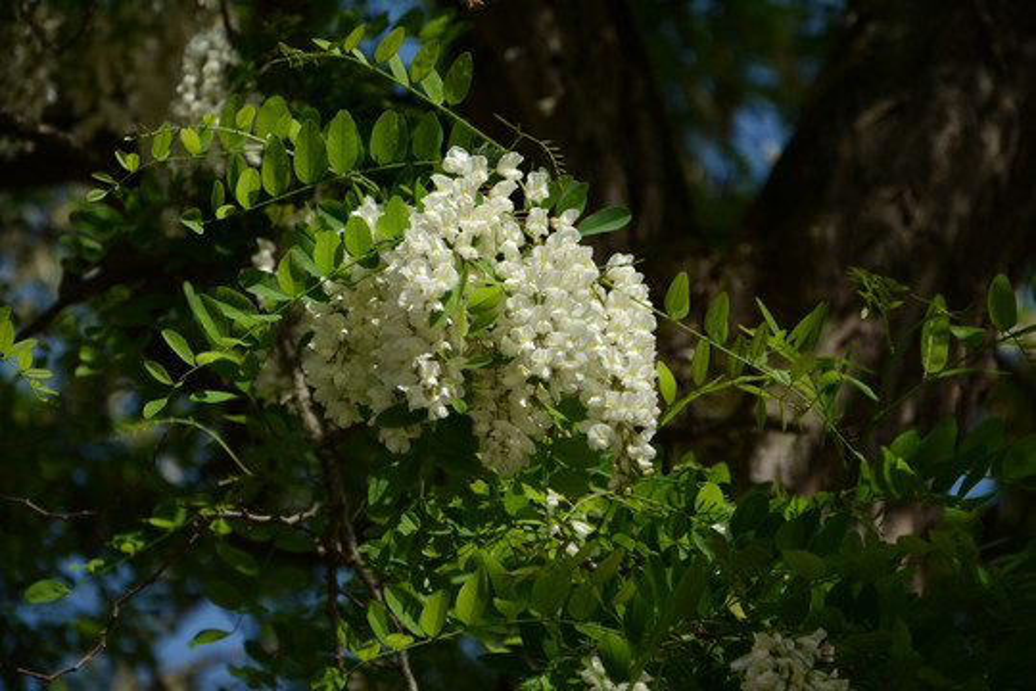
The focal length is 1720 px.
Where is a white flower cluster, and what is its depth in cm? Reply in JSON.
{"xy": [522, 333], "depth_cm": 87.2}
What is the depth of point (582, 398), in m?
0.90
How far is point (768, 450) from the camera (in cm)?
130.0
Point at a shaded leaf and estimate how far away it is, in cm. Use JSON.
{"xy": [309, 154], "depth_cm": 94.8}
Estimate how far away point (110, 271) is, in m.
1.36
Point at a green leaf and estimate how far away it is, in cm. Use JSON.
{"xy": [935, 336], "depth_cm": 96.8}
